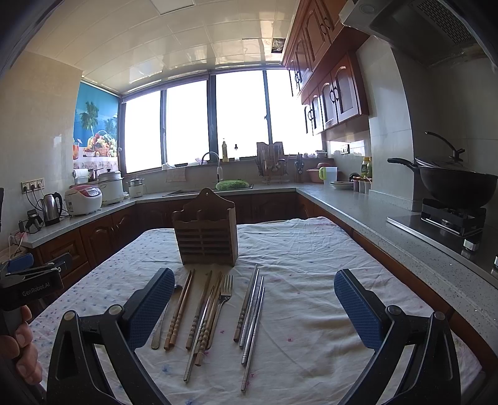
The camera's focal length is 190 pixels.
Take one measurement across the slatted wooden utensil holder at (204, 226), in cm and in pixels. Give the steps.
Physical span ≈ 19.0 cm
Edge pixels: (201, 190), (207, 263)
Apparent span = √((207 − 201)² + (263 − 190)²) = 73 px
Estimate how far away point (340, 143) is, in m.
1.709
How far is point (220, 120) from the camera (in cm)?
205.0
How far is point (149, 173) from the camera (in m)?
2.001
